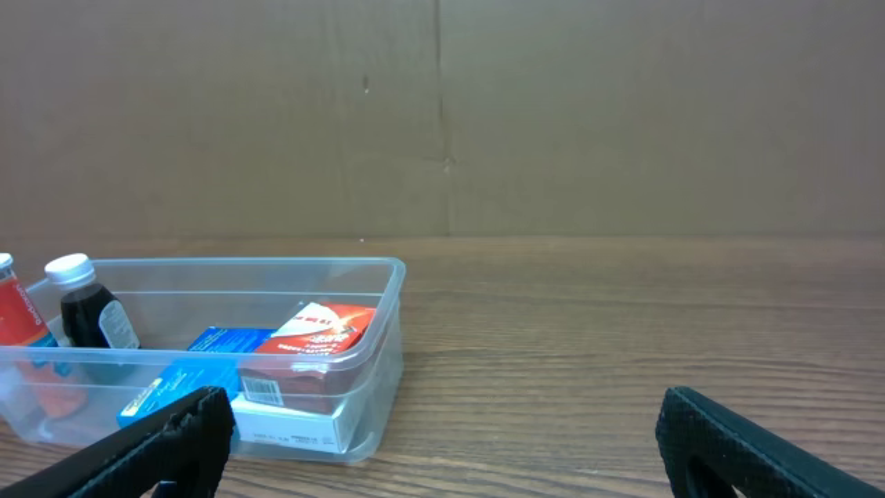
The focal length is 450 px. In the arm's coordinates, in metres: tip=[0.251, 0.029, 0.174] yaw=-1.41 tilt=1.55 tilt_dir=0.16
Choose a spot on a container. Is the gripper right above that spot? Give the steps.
Container: at (185, 295)
Spot straight below the gripper: below the picture
Error right in the picture ≈ -0.251 m
Error up in the picture ≈ 0.288 m
Picture right, in the arm's axes = (cos(yaw), sin(yaw)) = (cos(-1.41), sin(-1.41)) = (0.160, -0.987)
Picture up, in the arm's axes = (-sin(yaw), cos(yaw)) = (0.987, 0.160)
Move = error right × picture right + error up × picture up = -0.251 × (0.160, -0.987) + 0.288 × (0.987, 0.160) = (0.244, 0.294) m
New position = tip + move = (0.251, 0.029) + (0.244, 0.294) = (0.495, 0.323) m
Length of the move = √(0.244² + 0.294²) = 0.382 m
Lined up (within 0.02 m)? 0.382 ≥ 0.02, so no
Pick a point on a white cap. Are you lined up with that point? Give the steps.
White cap: at (69, 270)
Spot straight below the gripper: below the picture
Error right in the picture ≈ -0.320 m
Error up in the picture ≈ 0.256 m
Picture right, in the arm's axes = (cos(yaw), sin(yaw)) = (cos(-1.41), sin(-1.41)) = (0.160, -0.987)
Picture up, in the arm's axes = (-sin(yaw), cos(yaw)) = (0.987, 0.160)
Move = error right × picture right + error up × picture up = -0.320 × (0.160, -0.987) + 0.256 × (0.987, 0.160) = (0.201, 0.357) m
New position = tip + move = (0.251, 0.029) + (0.201, 0.357) = (0.452, 0.386) m
Length of the move = √(0.201² + 0.357²) = 0.410 m
Lined up (within 0.02 m)? 0.410 ≥ 0.02, so no
